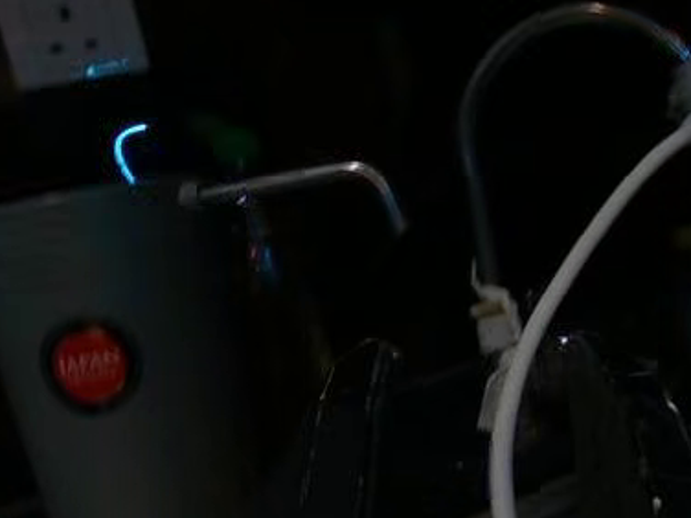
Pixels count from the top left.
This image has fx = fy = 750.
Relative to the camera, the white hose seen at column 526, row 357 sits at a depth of 15.7 inches.
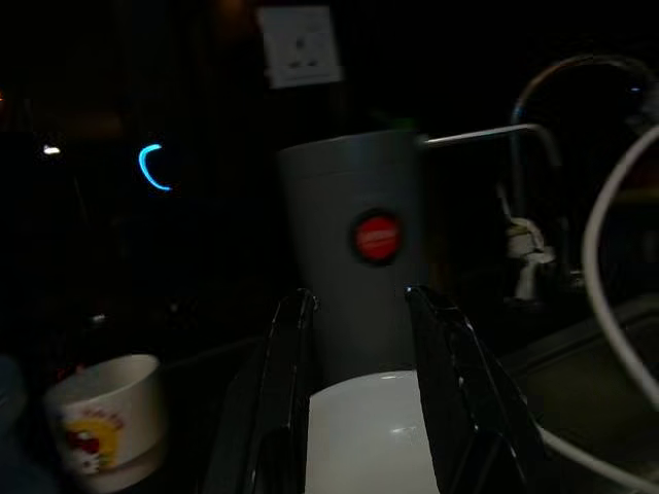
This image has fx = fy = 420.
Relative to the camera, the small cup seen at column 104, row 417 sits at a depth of 11.6 inches.
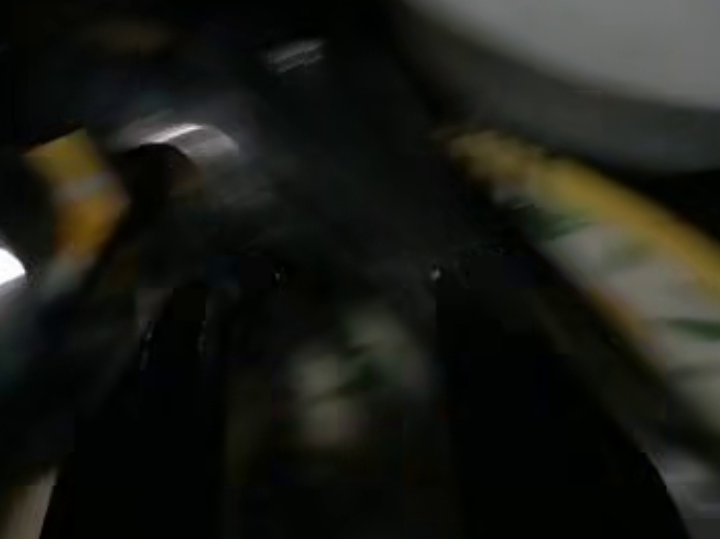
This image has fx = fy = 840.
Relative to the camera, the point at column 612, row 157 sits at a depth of 8.1 inches.
